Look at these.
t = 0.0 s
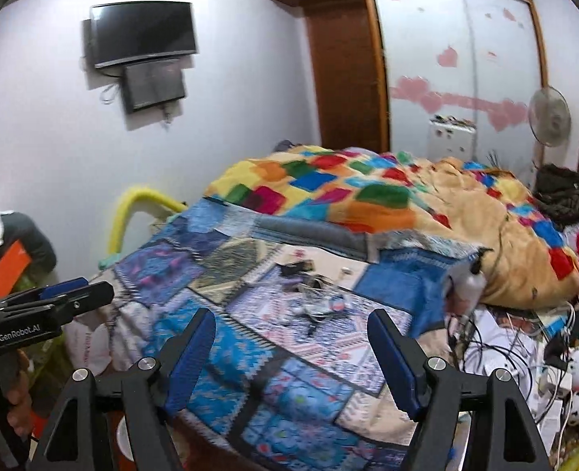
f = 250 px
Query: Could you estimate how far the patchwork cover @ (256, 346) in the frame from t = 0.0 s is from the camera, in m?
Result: 0.389
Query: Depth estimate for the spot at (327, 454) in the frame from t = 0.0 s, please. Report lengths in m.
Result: 0.254
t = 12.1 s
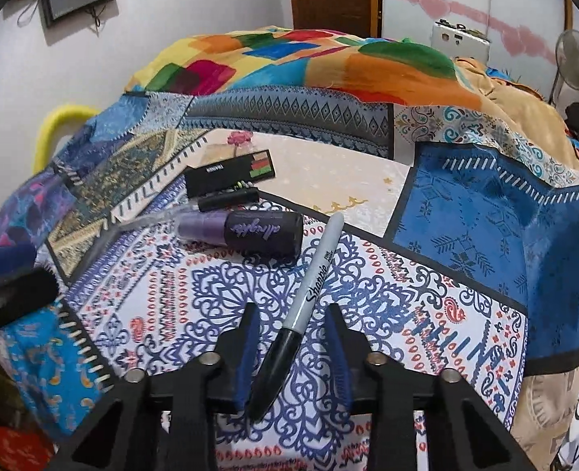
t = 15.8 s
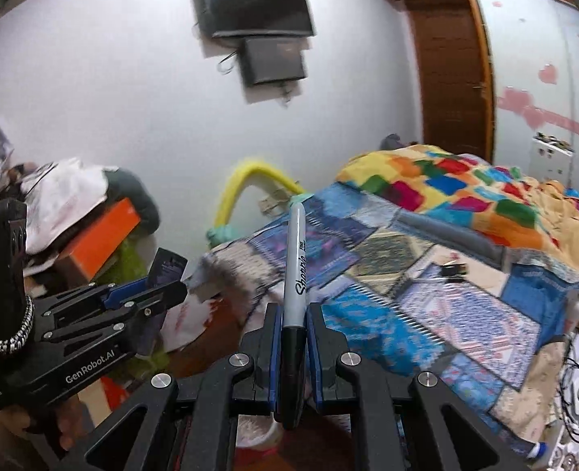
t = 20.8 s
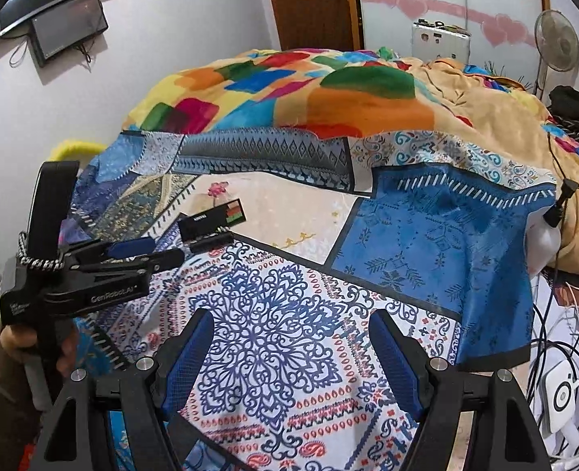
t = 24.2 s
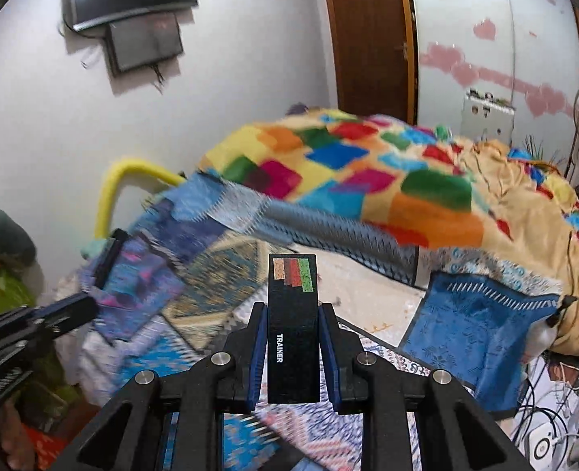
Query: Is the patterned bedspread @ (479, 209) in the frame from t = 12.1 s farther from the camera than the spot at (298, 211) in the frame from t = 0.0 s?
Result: no
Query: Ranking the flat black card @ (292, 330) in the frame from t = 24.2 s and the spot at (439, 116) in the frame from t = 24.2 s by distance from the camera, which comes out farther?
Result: spot at (439, 116) in the frame from t = 24.2 s
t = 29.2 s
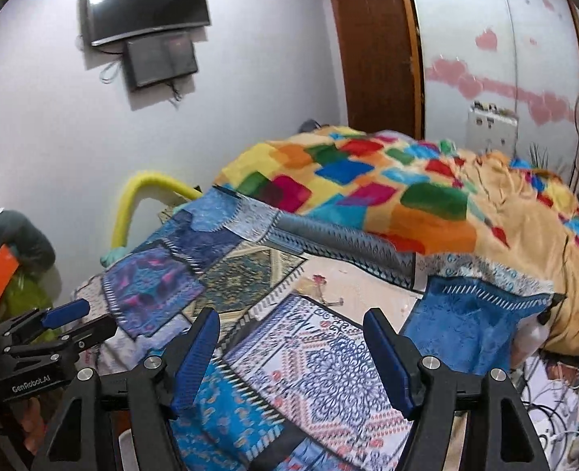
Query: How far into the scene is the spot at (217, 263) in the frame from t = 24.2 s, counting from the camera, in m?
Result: 0.452
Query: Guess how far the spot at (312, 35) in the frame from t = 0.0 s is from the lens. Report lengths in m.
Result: 2.228
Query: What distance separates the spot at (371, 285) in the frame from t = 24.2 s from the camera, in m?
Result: 0.358
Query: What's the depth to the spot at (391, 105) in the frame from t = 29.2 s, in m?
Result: 2.247
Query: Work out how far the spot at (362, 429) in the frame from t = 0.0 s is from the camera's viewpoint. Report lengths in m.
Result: 0.247
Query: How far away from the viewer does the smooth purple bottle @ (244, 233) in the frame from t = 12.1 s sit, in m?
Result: 0.142
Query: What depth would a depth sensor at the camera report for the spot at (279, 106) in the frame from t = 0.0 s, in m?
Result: 2.273
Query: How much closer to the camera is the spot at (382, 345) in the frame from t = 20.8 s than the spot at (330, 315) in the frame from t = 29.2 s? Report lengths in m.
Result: 0.274
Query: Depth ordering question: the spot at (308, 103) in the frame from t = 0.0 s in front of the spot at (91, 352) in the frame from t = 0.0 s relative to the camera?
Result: no
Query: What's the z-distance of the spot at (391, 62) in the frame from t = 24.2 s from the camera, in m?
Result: 1.900
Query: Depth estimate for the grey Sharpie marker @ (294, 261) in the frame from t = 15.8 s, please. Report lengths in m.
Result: 0.136
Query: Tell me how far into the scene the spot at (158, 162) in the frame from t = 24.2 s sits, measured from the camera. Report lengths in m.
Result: 1.176
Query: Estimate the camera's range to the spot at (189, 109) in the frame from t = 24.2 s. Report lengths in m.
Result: 1.230
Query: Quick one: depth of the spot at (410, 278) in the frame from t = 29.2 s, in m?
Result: 0.440
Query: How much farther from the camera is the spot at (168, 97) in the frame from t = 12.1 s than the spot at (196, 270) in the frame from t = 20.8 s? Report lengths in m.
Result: 0.218
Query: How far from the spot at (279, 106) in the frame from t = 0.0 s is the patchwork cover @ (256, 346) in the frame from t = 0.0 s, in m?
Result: 2.392
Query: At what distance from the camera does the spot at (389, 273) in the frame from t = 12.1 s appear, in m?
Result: 0.141
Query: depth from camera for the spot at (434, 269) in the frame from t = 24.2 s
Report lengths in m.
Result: 0.373
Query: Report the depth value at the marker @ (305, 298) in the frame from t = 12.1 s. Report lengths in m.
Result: 0.126
